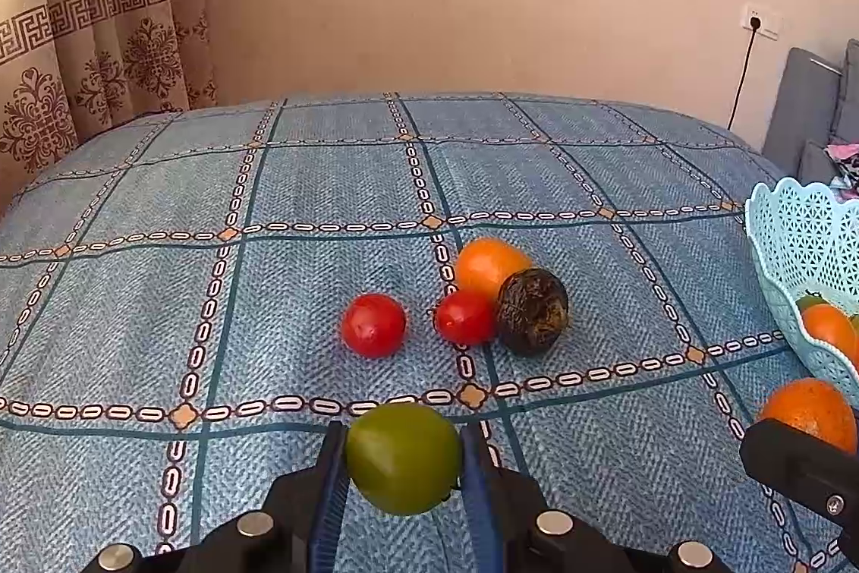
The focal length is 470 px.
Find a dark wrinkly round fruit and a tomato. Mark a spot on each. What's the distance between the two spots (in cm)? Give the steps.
Dark wrinkly round fruit: at (534, 306), depth: about 19.7 cm
Tomato: at (374, 320), depth: about 20.3 cm
Gap across the image: about 7.0 cm
Depth gap = 20.3 - 19.7 = 0.6 cm
Straight-line distance = sqrt(gap across the image^2 + depth gap^2) = sqrt(7.0^2 + 0.6^2) = 7.0 cm
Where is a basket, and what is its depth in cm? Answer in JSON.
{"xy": [791, 245], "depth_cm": 25.6}
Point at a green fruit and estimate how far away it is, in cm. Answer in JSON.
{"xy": [404, 451], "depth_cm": 10.7}
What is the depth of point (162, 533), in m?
0.145
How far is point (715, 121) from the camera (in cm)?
112.9
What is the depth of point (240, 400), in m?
0.188
